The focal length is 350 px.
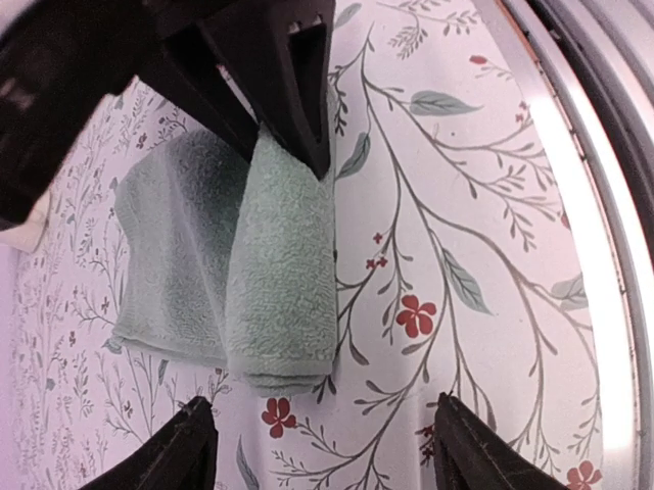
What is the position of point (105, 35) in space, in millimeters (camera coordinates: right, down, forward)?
(-39, -37, 46)

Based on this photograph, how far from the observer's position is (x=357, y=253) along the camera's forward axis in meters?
0.145

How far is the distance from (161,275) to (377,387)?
142mm

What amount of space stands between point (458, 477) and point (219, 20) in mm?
145

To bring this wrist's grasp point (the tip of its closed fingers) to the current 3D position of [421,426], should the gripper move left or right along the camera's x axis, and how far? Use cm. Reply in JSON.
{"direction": "right", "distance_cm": 3.6}

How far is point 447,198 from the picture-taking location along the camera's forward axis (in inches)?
5.21

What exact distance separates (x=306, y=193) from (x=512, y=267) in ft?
0.266

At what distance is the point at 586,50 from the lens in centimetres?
11.5

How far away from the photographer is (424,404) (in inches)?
4.56

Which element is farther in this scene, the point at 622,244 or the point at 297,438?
the point at 297,438

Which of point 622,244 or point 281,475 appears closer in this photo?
point 622,244

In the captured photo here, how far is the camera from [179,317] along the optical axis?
0.180 meters

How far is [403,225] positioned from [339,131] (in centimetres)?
6.1

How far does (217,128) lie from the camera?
4.94 inches

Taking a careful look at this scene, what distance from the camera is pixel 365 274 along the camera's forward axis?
0.464 feet

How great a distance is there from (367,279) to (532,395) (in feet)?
0.260

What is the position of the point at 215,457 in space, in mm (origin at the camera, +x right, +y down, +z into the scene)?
(-32, 65, 86)

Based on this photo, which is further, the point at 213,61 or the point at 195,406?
the point at 213,61

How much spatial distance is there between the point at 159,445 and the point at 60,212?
0.421m

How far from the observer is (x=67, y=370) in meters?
0.257

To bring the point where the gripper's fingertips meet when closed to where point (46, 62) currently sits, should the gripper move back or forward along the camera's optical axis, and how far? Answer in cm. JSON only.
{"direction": "back", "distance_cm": 5.6}

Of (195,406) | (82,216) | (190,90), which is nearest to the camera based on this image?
(195,406)

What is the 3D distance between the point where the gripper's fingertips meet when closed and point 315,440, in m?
0.051

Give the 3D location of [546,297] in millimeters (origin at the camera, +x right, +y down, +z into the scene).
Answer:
(78, 20, 105)

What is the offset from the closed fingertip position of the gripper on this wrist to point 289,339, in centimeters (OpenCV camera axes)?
(-1.2, -2.0, 1.6)

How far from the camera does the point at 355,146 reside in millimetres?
160

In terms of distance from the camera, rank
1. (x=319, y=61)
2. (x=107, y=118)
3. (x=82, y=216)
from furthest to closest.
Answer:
(x=107, y=118) > (x=82, y=216) > (x=319, y=61)
